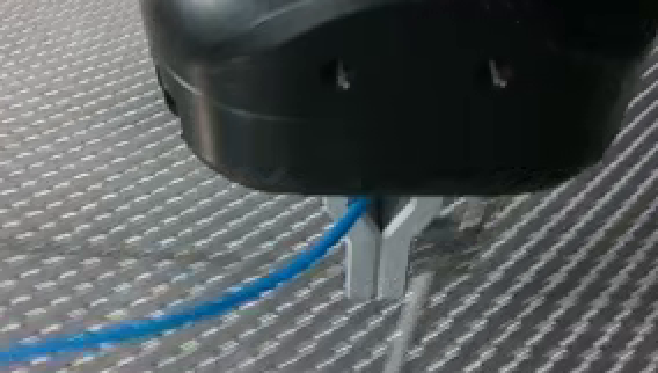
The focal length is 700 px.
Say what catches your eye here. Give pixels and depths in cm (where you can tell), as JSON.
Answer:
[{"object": "thin post", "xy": [397, 350], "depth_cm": 31.0}, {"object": "blue cable", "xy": [114, 332]}]

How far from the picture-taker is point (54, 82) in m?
0.54

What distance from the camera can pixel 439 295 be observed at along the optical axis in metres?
0.41

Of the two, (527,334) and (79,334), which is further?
(527,334)

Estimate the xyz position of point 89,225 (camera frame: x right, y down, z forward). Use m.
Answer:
(-0.143, 0.024, 0.418)

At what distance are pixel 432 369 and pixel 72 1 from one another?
0.49 meters

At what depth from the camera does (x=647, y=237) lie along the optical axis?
47.5cm

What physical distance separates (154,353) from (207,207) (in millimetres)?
120

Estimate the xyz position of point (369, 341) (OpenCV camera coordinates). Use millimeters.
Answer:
(22, 83, 371)

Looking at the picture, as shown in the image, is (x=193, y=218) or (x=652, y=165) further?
(x=652, y=165)

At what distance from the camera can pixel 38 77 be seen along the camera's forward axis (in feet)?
1.79

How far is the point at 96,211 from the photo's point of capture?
42.9 centimetres

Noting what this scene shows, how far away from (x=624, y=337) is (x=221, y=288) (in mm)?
230

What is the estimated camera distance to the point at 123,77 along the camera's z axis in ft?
1.84

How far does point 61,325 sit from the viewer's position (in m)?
0.36

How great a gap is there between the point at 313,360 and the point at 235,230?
0.11m

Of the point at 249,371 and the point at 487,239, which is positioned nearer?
the point at 249,371

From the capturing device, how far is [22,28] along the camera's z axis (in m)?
0.60
